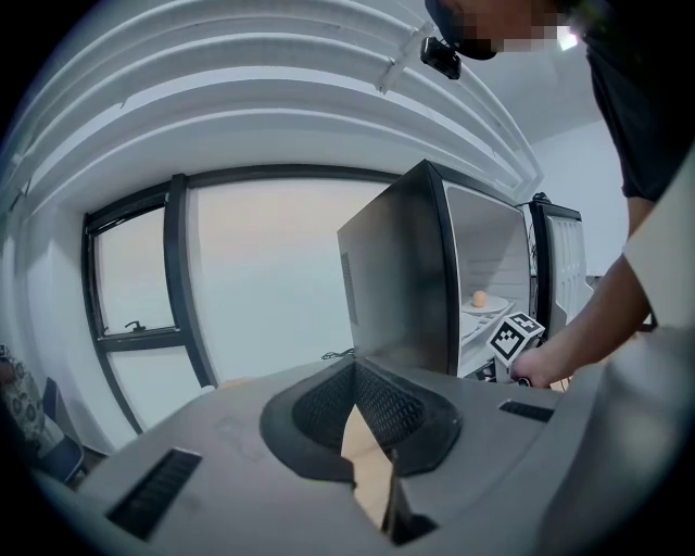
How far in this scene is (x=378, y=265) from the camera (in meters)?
0.288

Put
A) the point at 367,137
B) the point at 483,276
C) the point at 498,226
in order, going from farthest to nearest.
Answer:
the point at 367,137 > the point at 483,276 > the point at 498,226

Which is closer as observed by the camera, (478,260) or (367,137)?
(478,260)

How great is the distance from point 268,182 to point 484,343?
128.6 cm

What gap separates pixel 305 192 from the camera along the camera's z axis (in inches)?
36.06

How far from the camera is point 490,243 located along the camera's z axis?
0.395 m

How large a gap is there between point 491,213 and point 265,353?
111.7 cm

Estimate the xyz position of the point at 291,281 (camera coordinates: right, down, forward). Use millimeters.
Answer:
(-325, 24, 883)

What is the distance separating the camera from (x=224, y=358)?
0.747m

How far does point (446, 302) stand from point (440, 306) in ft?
0.035

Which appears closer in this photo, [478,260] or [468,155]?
[478,260]

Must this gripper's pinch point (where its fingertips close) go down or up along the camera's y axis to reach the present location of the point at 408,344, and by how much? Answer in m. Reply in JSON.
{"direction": "down", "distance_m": 0.052}

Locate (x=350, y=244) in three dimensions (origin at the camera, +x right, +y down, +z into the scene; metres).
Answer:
(0.001, -0.080, 0.394)

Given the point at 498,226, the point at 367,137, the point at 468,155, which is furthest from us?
the point at 468,155

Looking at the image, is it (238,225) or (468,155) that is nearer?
(238,225)

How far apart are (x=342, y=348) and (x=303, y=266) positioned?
55.1cm

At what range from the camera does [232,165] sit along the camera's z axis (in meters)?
0.708

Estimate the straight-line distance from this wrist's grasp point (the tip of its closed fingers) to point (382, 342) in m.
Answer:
0.227

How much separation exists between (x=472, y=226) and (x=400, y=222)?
0.380 m

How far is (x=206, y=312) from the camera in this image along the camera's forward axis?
2.380 feet

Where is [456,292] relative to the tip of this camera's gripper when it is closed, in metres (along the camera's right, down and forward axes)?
(0.114, -0.036, 0.058)

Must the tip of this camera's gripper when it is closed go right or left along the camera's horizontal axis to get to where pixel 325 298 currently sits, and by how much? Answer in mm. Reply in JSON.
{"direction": "left", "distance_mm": 152}

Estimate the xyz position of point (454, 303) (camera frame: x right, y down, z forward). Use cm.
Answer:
(11.9, 3.0, 16.8)

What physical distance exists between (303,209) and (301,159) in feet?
0.997

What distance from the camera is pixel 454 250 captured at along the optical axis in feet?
0.546

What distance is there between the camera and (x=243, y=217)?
0.798 metres

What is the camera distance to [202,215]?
28.16 inches
